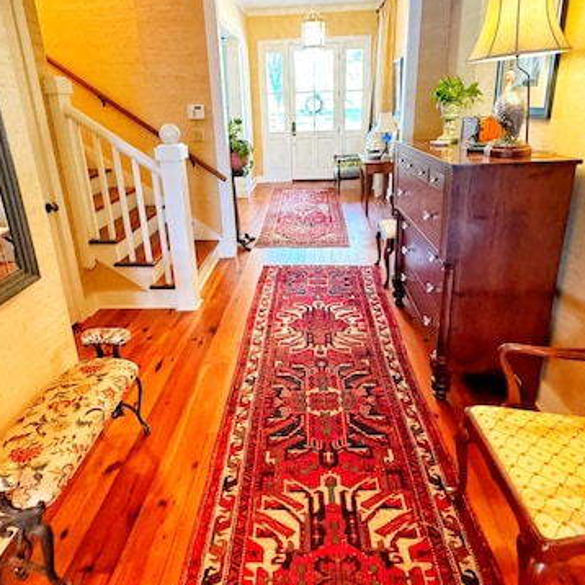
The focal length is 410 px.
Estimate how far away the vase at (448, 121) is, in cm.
239.6
